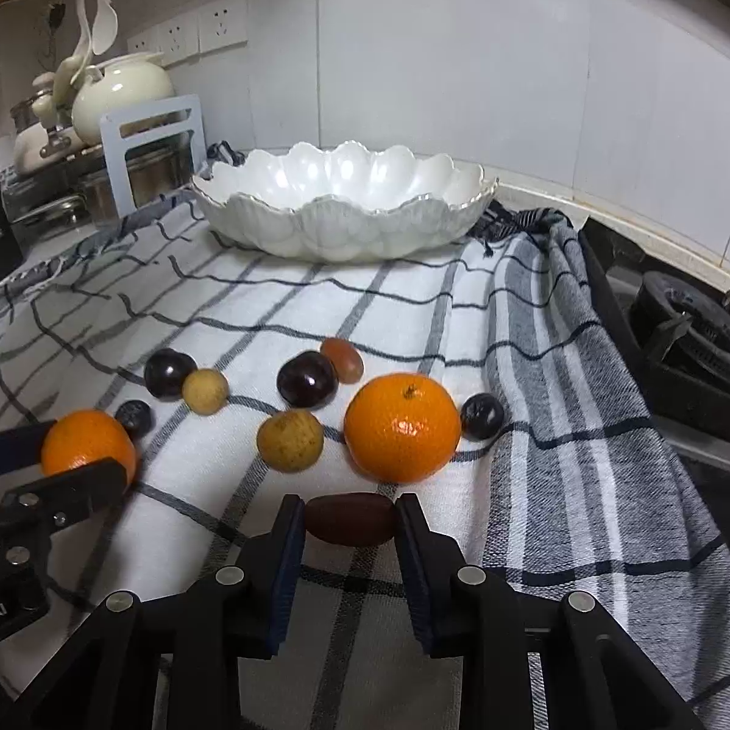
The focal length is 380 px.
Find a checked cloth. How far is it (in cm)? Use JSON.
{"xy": [579, 496], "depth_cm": 13.1}
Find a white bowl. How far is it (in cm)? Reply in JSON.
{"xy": [348, 202], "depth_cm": 20.5}
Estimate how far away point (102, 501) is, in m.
0.12
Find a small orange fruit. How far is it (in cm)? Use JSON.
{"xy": [403, 428], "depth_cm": 13.6}
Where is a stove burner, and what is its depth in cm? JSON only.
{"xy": [660, 304], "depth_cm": 17.6}
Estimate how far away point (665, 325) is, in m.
0.13
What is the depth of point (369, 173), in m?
0.40
